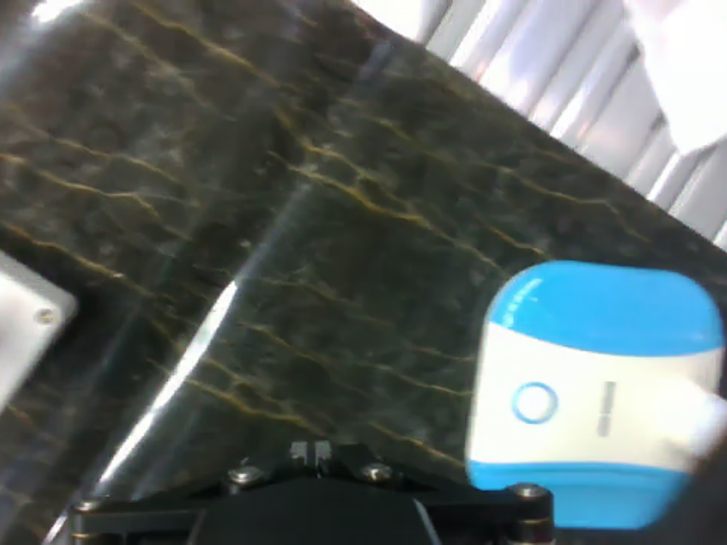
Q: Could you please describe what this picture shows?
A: A blue and white rounded device sits on a dark, glossy marbled surface with golden veins, with a ridged silvery surface at the upper right and part of a black gripper at the bottom edge.
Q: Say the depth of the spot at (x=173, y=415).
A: 41.9 centimetres
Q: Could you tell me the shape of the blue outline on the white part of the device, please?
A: A circle
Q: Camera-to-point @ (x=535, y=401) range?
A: 43.1 centimetres
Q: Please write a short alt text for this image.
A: Blue and white device on dark marbled surface
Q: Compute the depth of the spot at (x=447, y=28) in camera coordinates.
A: 42.0 centimetres
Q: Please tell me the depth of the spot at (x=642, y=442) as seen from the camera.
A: 44.5 centimetres
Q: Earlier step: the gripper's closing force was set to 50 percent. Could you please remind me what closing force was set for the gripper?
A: The gripper's closing force was set to 50 percent.
